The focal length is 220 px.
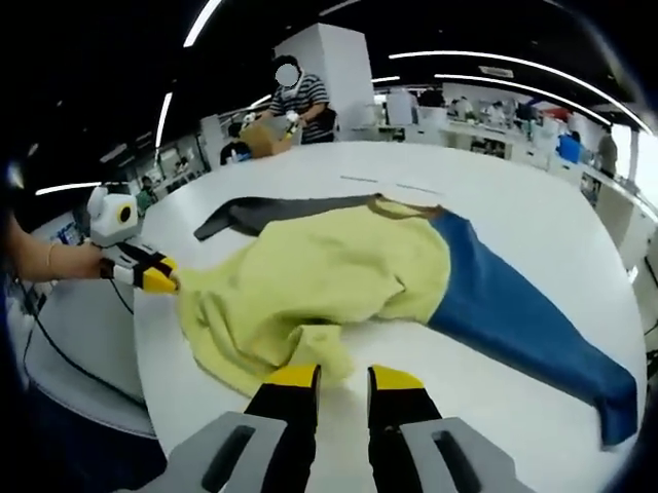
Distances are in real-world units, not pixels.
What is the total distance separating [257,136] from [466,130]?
203.7 centimetres

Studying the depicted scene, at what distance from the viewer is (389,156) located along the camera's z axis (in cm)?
67.6

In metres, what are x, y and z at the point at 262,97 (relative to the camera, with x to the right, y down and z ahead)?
(-1.826, -3.962, 3.778)

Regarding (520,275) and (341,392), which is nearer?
(341,392)

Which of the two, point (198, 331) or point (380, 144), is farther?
point (380, 144)

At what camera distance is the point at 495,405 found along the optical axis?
0.102m

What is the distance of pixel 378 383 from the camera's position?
0.281 feet

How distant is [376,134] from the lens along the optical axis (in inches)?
106.25

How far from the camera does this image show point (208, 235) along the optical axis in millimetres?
398

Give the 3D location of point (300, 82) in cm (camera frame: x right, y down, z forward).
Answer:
(-27.7, -128.5, 112.1)

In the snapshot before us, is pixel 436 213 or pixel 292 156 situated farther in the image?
pixel 292 156

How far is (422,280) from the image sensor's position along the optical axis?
0.202 meters

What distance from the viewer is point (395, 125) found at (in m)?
2.049

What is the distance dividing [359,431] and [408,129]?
8.300ft

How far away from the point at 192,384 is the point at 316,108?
1.603 meters

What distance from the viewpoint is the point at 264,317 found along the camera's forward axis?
160 mm

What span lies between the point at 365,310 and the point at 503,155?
4698 mm
